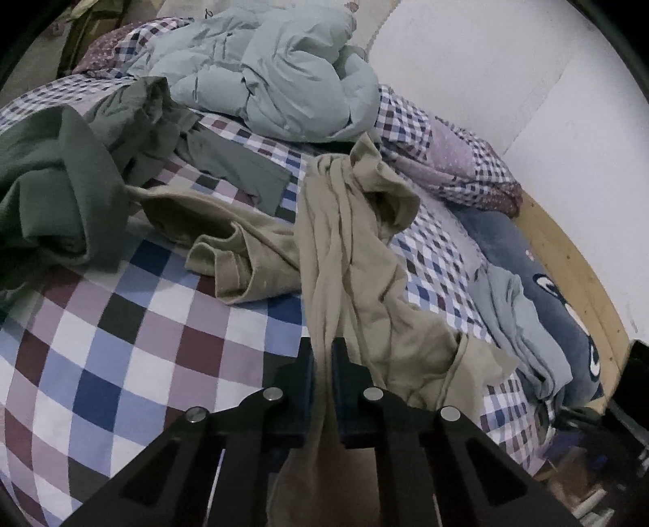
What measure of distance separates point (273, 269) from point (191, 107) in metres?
0.417

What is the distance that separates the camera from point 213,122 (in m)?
0.340

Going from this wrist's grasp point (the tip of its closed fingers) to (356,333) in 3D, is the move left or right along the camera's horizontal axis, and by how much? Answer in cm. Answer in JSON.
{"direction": "right", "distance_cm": 2.4}

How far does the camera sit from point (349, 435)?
64mm

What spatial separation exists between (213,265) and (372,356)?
11.9cm

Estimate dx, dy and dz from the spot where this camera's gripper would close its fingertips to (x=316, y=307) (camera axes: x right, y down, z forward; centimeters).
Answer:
(-0.2, -1.9, 2.0)

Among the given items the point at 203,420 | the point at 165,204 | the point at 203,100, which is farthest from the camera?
the point at 203,100

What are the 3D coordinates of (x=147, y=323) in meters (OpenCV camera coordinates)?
(-0.093, 0.023, 0.110)

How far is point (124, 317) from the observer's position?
10.3 centimetres

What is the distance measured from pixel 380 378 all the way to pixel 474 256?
71.2cm

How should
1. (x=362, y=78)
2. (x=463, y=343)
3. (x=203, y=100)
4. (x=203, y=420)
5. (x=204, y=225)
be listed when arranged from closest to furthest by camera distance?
(x=203, y=420), (x=204, y=225), (x=463, y=343), (x=203, y=100), (x=362, y=78)

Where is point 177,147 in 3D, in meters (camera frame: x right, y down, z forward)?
(-0.175, -0.165, 0.240)

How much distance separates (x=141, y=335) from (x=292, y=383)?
8.6 cm

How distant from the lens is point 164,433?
5.3cm

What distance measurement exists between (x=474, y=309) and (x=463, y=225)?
0.656 meters

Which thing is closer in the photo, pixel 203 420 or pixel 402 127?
pixel 203 420

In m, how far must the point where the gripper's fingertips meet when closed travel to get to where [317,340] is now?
0.005

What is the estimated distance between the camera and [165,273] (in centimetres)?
13.5

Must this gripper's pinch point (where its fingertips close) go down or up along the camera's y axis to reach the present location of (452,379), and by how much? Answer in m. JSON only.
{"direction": "down", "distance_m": 0.037}

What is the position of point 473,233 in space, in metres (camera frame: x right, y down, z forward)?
(0.640, -0.199, 0.886)

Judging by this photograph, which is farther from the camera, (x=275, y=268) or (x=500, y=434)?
(x=500, y=434)

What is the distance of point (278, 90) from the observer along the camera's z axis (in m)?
0.322

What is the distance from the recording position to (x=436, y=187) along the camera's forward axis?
81.9cm

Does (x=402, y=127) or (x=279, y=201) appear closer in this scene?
(x=279, y=201)

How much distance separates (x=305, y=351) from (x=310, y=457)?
0.183ft

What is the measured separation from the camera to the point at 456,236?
68.5cm

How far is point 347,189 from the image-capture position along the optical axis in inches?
9.12
